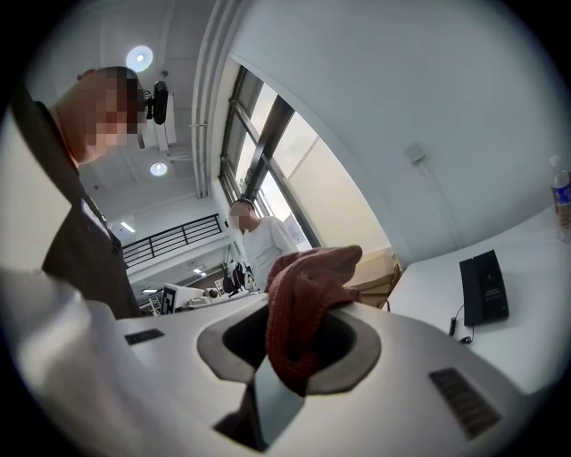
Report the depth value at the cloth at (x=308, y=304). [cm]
From where the picture was taken, the cloth at (x=308, y=304) is about 8.1 cm away.

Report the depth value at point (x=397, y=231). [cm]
From where the picture was taken, point (x=397, y=231) is about 62.4 cm away.

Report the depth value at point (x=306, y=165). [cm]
From where the picture was taken, point (x=306, y=165) is about 139.7 cm away.

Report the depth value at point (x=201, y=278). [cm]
From where the picture was taken, point (x=201, y=278) is about 443.8 cm away.

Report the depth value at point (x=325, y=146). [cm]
From where the picture was taken, point (x=325, y=146) is about 114.6 cm away.

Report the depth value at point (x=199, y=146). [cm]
From where the picture was taken, point (x=199, y=146) is about 296.2 cm away.

